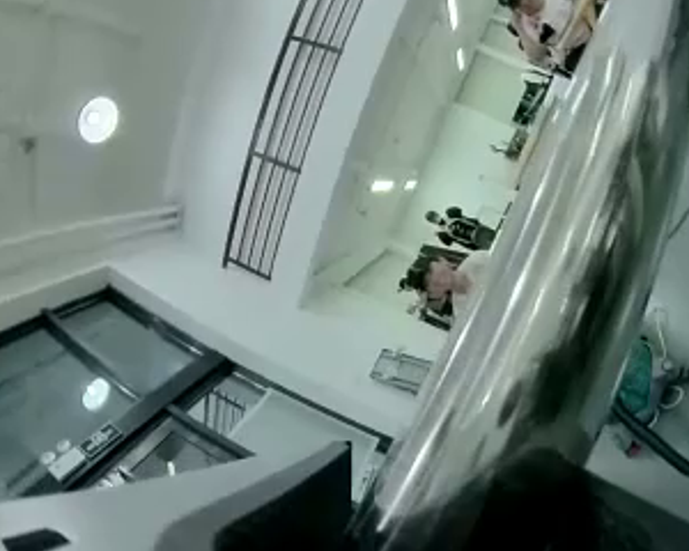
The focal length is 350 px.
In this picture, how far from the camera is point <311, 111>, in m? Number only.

4.121

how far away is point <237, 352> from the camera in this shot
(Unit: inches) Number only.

148.5

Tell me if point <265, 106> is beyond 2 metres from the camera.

Yes

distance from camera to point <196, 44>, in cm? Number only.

428.9

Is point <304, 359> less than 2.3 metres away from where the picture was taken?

No

